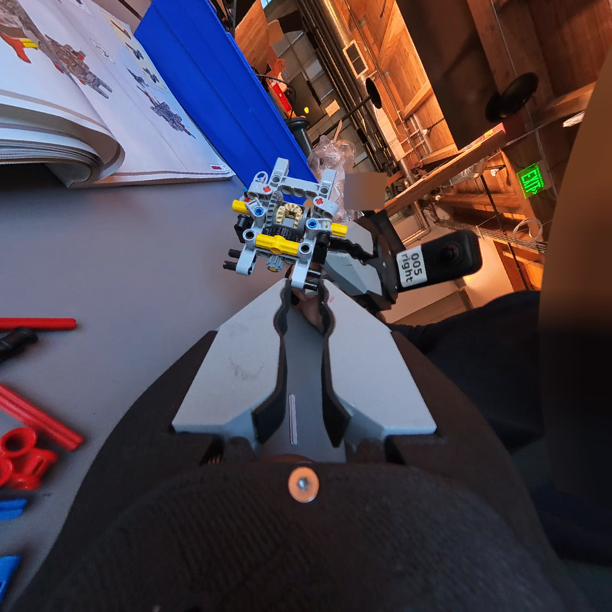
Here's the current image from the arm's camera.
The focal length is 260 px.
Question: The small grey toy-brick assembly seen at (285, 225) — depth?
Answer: The depth of the small grey toy-brick assembly seen at (285, 225) is 147 mm.

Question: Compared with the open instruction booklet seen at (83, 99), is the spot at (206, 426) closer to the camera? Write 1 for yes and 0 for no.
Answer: 1

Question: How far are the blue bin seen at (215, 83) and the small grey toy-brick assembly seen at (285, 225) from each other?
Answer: The blue bin seen at (215, 83) and the small grey toy-brick assembly seen at (285, 225) are 328 mm apart.

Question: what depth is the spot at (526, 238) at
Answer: Relative to the camera, the spot at (526, 238) sits at a depth of 3959 mm.

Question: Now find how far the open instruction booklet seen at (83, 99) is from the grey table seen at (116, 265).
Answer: Measured point to point, the grey table seen at (116, 265) and the open instruction booklet seen at (83, 99) are 77 mm apart.

